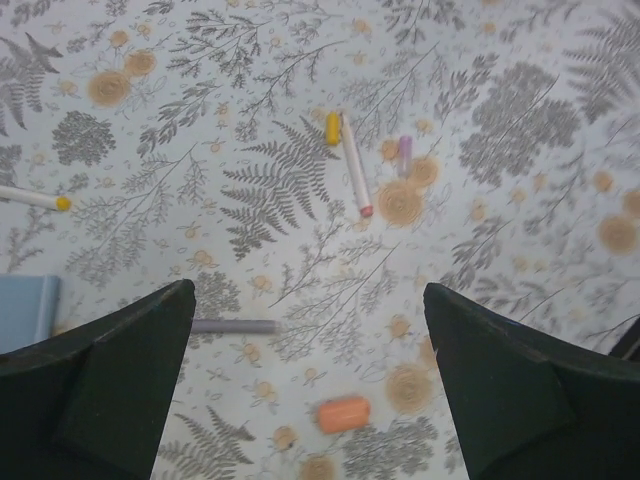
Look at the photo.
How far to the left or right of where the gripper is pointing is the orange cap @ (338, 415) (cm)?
right 2.3 centimeters
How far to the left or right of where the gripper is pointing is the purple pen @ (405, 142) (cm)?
right 9.2 centimeters
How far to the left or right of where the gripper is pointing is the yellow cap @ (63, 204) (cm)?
left 23.0 centimeters
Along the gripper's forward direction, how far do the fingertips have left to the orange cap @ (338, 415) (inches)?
0.7 inches
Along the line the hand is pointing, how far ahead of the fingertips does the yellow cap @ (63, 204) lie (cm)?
17.4 centimeters
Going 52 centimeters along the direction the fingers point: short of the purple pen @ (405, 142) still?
nope
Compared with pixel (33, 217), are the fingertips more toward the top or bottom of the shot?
bottom
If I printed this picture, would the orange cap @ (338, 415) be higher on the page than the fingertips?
nope
